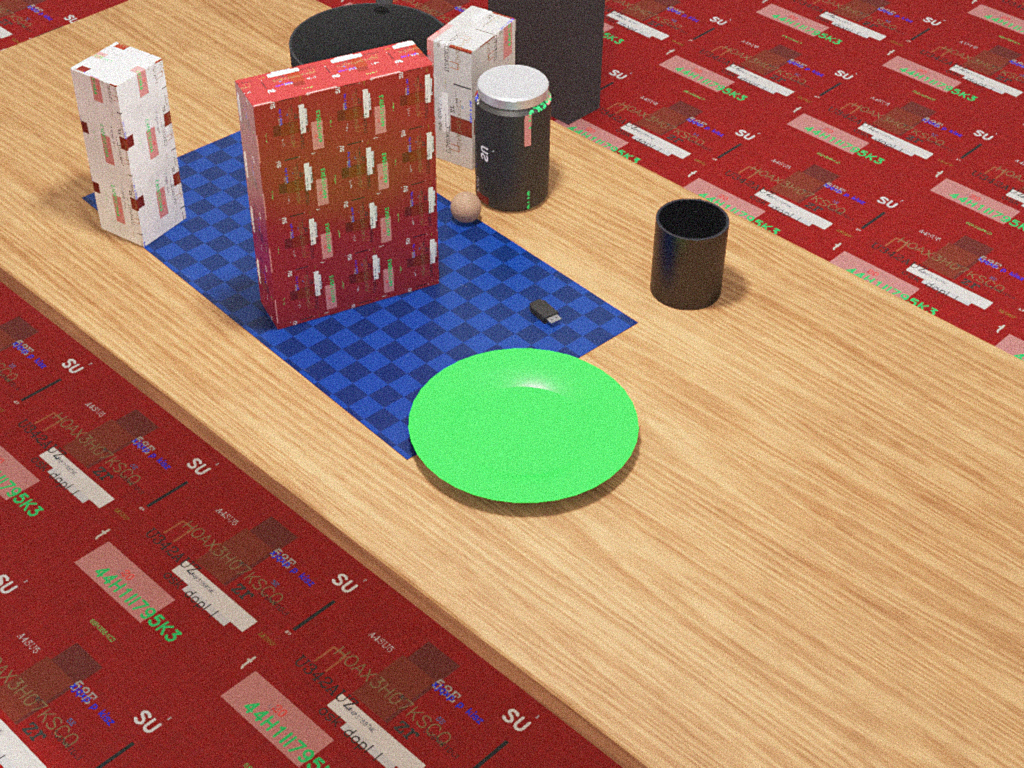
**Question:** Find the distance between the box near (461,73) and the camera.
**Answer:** I'd estimate 1.86 m.

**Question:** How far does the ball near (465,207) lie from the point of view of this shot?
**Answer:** About 1.82 m.

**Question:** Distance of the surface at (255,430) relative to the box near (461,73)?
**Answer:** Best guess: 0.54 m.

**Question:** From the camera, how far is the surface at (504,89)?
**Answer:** That's 1.78 m.

